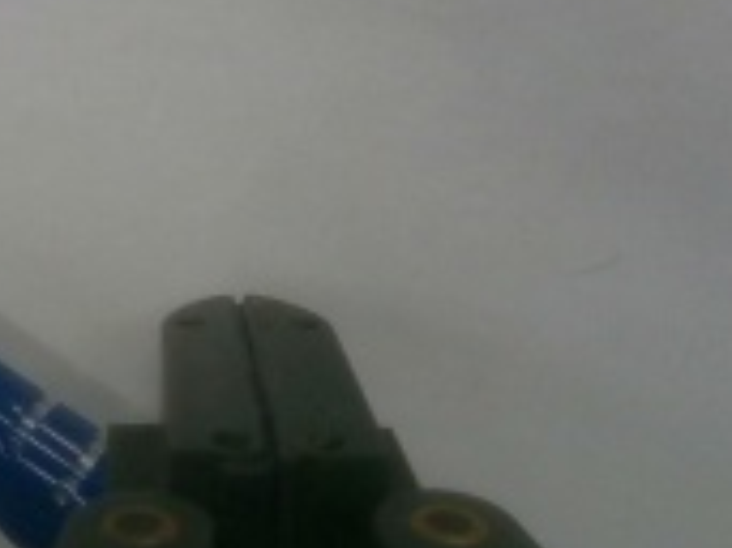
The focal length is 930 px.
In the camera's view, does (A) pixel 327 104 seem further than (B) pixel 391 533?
Yes

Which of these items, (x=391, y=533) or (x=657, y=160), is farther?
(x=657, y=160)

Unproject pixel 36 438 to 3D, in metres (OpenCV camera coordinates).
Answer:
(-0.031, 0.016, 0.084)

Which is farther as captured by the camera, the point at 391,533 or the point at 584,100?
the point at 584,100

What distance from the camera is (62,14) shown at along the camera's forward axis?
0.114 meters

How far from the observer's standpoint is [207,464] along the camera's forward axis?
7.4 cm

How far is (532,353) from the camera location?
0.402ft

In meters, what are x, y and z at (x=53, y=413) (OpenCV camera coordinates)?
(-0.030, 0.014, 0.086)

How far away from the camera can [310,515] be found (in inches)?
2.98

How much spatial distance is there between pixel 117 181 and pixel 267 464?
54 mm

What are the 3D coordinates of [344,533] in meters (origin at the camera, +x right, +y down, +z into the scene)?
(-0.002, 0.021, 0.076)

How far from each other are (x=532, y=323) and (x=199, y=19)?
0.185ft

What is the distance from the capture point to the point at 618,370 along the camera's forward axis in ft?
0.406

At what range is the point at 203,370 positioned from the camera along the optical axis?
0.085 meters

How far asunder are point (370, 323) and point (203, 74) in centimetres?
3.8

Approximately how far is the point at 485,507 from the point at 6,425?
44mm

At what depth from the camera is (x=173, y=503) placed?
0.071 metres

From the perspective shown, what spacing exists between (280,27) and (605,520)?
7.3 cm

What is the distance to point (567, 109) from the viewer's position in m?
0.125

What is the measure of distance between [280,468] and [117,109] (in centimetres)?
6.0

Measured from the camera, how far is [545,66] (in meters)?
0.125
